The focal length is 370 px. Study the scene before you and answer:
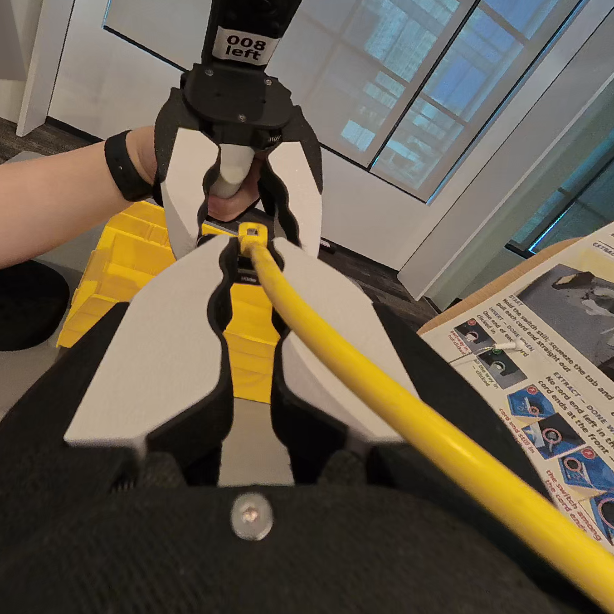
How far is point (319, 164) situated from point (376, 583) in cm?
21.7

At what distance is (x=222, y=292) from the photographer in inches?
3.86

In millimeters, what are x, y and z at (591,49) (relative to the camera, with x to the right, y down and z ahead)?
(2089, -1940, 2807)

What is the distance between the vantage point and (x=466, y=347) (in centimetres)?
41.7

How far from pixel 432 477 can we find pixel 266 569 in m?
0.030

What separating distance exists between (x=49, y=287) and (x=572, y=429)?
19.65 inches

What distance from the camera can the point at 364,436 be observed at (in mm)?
69

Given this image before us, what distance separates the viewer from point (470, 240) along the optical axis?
3.283m

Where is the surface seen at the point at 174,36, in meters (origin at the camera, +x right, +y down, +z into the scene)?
(-0.911, -1.872, 2.196)

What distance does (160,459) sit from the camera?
6.1 cm

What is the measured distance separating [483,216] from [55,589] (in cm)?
360.4

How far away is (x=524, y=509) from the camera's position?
5.3 cm

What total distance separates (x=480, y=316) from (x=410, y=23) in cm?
303.5

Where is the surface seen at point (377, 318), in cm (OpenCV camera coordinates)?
(1.6, 0.2, 9.4)

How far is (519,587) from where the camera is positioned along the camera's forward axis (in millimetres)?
52

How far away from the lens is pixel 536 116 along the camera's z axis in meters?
3.040

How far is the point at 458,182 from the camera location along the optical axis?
338.5cm
